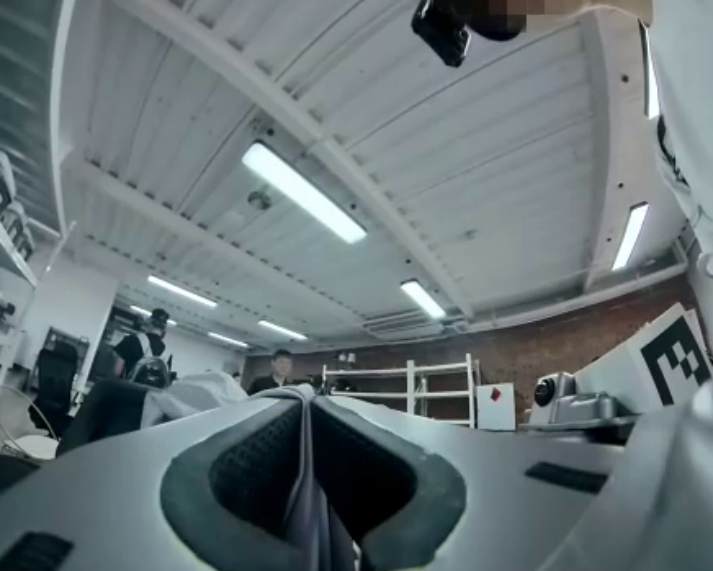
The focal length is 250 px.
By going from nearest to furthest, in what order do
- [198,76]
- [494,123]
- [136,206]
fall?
[198,76], [494,123], [136,206]

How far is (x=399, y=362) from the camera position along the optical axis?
4637 mm

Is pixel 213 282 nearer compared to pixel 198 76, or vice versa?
pixel 198 76

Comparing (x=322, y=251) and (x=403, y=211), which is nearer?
(x=403, y=211)

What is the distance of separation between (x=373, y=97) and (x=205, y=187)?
1.719 meters

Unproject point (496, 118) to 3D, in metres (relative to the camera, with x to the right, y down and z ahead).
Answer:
(1.022, -1.123, 1.471)

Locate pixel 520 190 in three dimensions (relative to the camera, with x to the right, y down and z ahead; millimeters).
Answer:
(1499, -816, 2024)

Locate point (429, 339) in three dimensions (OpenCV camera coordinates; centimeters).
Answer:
(136.4, 99.6, 462.0)

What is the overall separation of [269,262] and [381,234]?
1.555 meters

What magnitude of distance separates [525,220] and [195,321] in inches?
210.80

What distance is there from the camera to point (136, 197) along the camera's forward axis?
1.853m

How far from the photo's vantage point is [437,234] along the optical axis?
2628mm

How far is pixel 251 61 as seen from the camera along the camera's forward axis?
3.552 feet

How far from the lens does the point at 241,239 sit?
2.716 meters

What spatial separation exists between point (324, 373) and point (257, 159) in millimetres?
4201

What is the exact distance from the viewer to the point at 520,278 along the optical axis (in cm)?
339.3

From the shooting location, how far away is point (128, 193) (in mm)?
1781

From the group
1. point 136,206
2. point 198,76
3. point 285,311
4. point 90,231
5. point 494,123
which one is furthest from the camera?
point 285,311

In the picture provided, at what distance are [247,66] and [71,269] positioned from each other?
478.3 cm

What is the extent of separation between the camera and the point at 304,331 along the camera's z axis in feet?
15.725

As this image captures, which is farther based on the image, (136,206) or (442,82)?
(136,206)

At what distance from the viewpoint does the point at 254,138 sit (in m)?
1.590

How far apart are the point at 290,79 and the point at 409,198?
1388 millimetres
